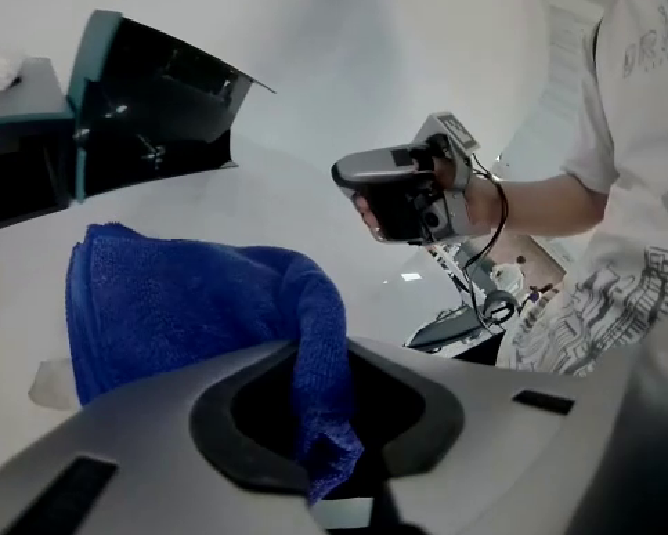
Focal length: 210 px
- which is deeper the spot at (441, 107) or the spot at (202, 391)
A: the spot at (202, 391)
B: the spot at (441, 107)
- B
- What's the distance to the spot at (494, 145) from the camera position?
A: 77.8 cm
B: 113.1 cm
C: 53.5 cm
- B
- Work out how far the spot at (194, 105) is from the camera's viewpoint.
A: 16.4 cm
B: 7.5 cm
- A
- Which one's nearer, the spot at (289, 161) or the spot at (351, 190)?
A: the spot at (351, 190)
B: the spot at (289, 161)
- A
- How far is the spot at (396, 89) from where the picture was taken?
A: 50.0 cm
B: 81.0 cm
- A
